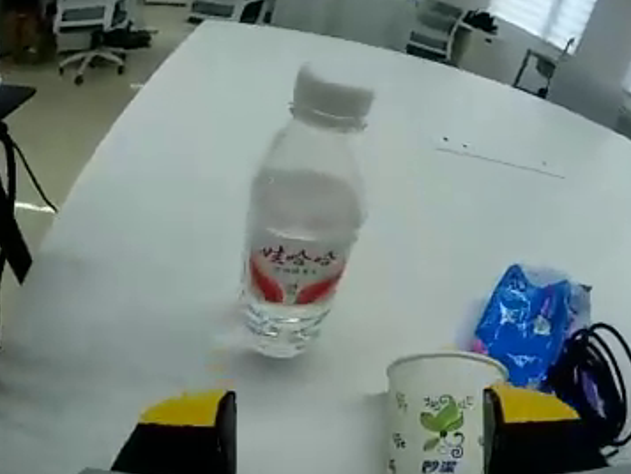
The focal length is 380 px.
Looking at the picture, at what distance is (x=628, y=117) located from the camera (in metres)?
1.928

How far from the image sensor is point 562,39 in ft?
8.519

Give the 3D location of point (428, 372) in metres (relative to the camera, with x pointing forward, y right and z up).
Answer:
(0.184, 0.059, -0.073)

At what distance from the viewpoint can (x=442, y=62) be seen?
121.92 inches

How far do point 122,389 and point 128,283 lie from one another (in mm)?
84

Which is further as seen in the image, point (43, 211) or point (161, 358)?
point (43, 211)

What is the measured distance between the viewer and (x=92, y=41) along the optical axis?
2.290 metres

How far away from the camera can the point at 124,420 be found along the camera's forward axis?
7.08 inches

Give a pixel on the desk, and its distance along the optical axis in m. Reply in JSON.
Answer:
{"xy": [492, 190], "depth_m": 0.469}

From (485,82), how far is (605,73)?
2278 mm

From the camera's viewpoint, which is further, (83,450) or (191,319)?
(191,319)

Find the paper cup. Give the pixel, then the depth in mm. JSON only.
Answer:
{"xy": [437, 427], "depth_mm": 161}

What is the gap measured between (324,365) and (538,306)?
0.182 meters

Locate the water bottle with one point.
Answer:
(299, 221)

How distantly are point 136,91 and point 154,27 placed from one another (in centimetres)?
190.9

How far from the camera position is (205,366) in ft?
0.720

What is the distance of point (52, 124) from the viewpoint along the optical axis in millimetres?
1742

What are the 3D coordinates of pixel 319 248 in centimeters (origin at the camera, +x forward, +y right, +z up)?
(16.5, 0.2, -0.5)

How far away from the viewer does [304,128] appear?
5.53 inches

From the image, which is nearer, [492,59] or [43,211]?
[43,211]
